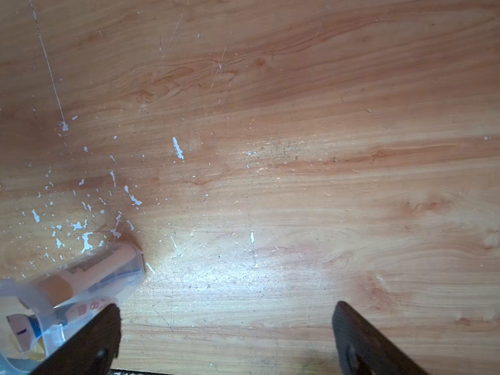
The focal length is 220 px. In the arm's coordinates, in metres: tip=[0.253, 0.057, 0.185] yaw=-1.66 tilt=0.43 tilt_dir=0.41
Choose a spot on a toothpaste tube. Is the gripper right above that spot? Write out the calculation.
Toothpaste tube: pixel (23, 331)
Spot straight below the gripper: (260, 222)
Gap right in the image ≈ -0.167 m
Gap up in the image ≈ -0.058 m
Image right, in the arm's axes = (cos(yaw), sin(yaw)) = (cos(-1.66), sin(-1.66)) = (-0.089, -0.996)
Image up, in the arm's axes = (-sin(yaw), cos(yaw)) = (0.996, -0.089)
Move = gap right × image right + gap up × image up = -0.167 × (-0.089, -0.996) + (-0.058) × (0.996, -0.089) = (-0.043, 0.171) m
New position = tip + move = (0.253, 0.057) + (-0.043, 0.171) = (0.210, 0.228) m
Distance to move = √((-0.043)² + 0.171²) = 0.176 m
Lined up (within 0.02 m)? 0.176 ≥ 0.02, so no
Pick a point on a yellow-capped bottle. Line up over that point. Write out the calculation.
Yellow-capped bottle: pixel (57, 288)
Spot straight below the gripper: (260, 222)
Gap right in the image ≈ -0.170 m
Gap up in the image ≈ -0.041 m
Image right, in the arm's axes = (cos(yaw), sin(yaw)) = (cos(-1.66), sin(-1.66)) = (-0.089, -0.996)
Image up, in the arm's axes = (-sin(yaw), cos(yaw)) = (0.996, -0.089)
Move = gap right × image right + gap up × image up = -0.170 × (-0.089, -0.996) + (-0.041) × (0.996, -0.089) = (-0.026, 0.173) m
New position = tip + move = (0.253, 0.057) + (-0.026, 0.173) = (0.227, 0.230) m
Distance to move = √((-0.026)² + 0.173²) = 0.175 m
Lined up before moving (within 0.02 m)? 0.175 ≥ 0.02, so no
